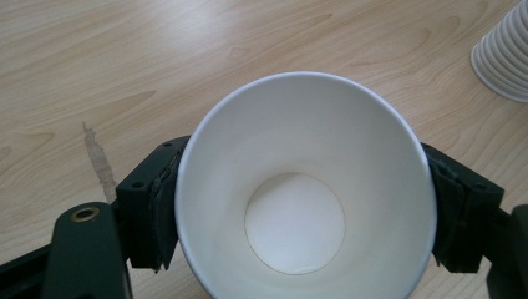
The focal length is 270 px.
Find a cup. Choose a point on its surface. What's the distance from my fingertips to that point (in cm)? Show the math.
Where the fingertips would meet: pixel (288, 154), depth ≈ 11.2 cm
Cup: pixel (306, 202), depth ≈ 13.8 cm
Forward = object depth − fingertip depth = 13.8 − 11.2 = 2.6 cm
Right of the fingertips ≈ 1.2 cm
Down from the fingertips ≈ 2.5 cm
Distance = √(forward² + right² + down²) = √(2.6² + 1.2² + 2.5²) = 3.8 cm
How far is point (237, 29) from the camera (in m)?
0.234
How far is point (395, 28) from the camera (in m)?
0.253
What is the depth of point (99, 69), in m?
0.203
